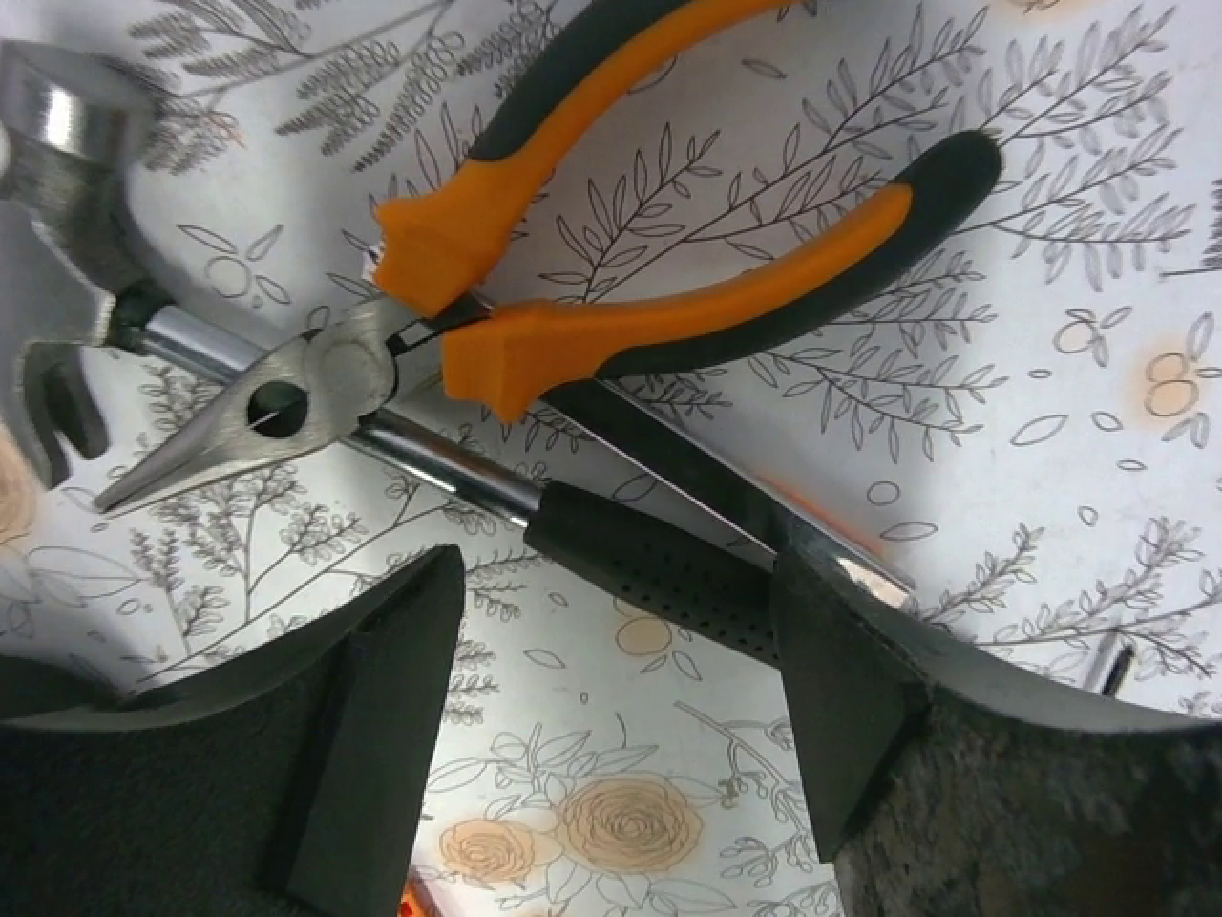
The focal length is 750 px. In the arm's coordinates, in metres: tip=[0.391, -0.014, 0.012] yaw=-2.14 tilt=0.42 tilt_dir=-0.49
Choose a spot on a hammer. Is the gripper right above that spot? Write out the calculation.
Hammer: pixel (659, 564)
Where the gripper would land: (614, 560)
Error right in the picture: about 0.010 m
Error up in the picture: about 0.001 m
Picture right, in the arm's axes = (cos(yaw), sin(yaw)) = (cos(-2.14), sin(-2.14)) = (-0.539, -0.842)
Picture up, in the arm's axes = (-sin(yaw), cos(yaw)) = (0.842, -0.539)
Move = error right * picture right + error up * picture up = 0.010 * (-0.539, -0.842) + 0.001 * (0.842, -0.539) = (-0.005, -0.009) m
Goal = tip + move = (0.391, -0.014) + (-0.005, -0.009) = (0.386, -0.023) m
Distance to move = sqrt((-0.005)^2 + (-0.009)^2) = 0.010 m
Lined up (within 0.02 m)? 0.010 < 0.02, so yes
